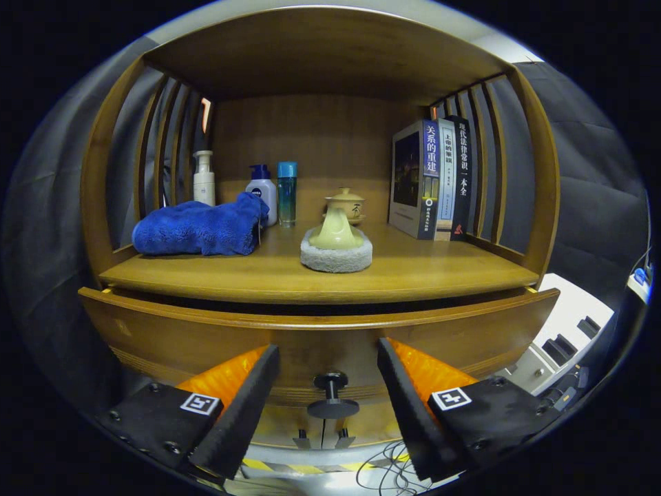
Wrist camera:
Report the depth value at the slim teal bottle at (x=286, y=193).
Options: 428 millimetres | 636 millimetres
428 millimetres
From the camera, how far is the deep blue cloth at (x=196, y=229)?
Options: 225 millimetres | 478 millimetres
225 millimetres
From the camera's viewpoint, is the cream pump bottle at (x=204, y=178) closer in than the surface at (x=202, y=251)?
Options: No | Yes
No
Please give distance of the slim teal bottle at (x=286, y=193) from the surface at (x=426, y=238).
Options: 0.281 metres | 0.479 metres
0.281 metres
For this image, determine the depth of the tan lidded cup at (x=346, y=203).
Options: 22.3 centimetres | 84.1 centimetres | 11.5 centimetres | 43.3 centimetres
43.3 centimetres
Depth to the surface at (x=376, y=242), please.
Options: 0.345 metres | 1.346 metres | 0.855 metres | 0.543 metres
0.345 metres
